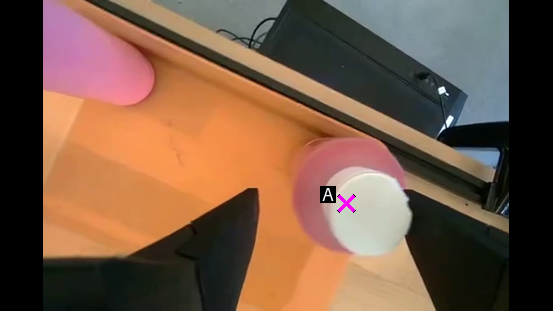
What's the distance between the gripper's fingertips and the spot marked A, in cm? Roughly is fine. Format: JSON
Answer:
{"answer_cm": 2}
